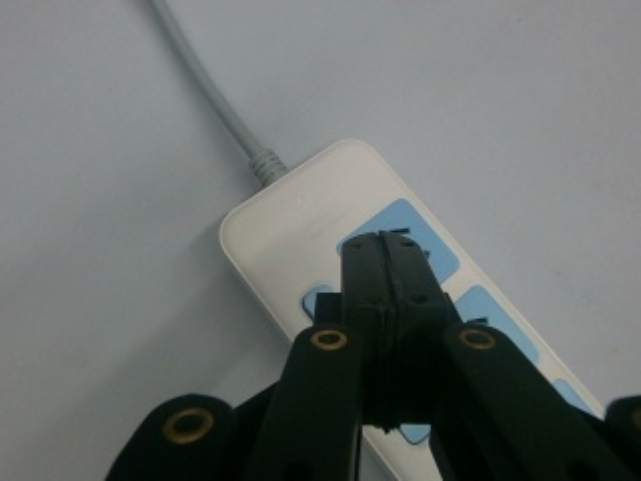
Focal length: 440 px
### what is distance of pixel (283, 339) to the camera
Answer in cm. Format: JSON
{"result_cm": 17.3}

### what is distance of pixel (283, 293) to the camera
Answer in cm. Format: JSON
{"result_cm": 15.1}

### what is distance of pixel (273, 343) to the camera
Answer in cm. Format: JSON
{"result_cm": 17.2}

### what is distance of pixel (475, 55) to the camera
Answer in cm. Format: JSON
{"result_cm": 22.5}

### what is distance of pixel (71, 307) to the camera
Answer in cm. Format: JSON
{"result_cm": 17.1}

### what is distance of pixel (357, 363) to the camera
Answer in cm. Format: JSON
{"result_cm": 6.1}

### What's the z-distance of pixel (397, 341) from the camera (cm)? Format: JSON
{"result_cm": 7.3}

